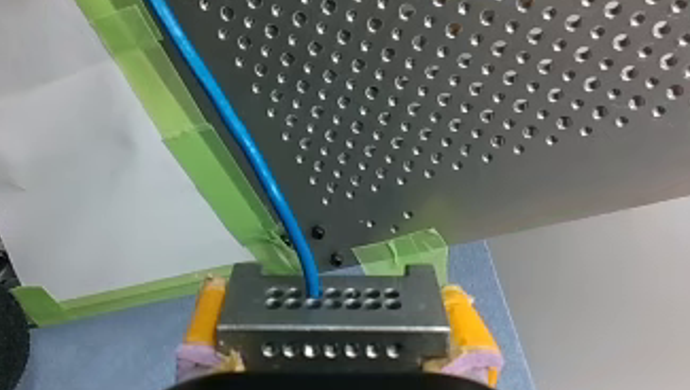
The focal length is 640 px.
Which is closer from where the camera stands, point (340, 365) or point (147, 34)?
point (340, 365)

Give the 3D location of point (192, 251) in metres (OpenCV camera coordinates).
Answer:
(-0.130, 0.048, 0.538)

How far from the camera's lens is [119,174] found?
494 mm

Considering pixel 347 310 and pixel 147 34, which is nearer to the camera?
pixel 347 310

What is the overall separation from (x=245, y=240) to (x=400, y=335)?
0.412 meters

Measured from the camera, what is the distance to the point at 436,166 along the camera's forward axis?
429mm

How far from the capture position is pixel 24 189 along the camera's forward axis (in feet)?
1.804

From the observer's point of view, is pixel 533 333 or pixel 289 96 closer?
pixel 289 96

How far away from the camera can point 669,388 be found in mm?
750

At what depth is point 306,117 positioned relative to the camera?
42.2cm

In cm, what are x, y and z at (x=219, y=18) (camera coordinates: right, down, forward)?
(-7.6, -10.7, 38.9)

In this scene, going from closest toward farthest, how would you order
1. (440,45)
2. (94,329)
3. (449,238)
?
1. (440,45)
2. (449,238)
3. (94,329)

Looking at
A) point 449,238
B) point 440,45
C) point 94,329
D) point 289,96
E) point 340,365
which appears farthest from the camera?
point 94,329

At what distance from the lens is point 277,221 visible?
492 mm

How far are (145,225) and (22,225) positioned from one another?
0.144 metres

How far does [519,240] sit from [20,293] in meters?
0.508

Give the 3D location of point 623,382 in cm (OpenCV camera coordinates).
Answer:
(32.9, 22.2, 76.5)

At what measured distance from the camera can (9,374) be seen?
615mm

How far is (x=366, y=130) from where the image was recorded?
0.420 meters

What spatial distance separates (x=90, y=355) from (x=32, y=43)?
0.403m

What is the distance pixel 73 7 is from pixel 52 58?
0.168 feet

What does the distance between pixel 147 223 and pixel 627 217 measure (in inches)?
17.33

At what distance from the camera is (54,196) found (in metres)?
0.537
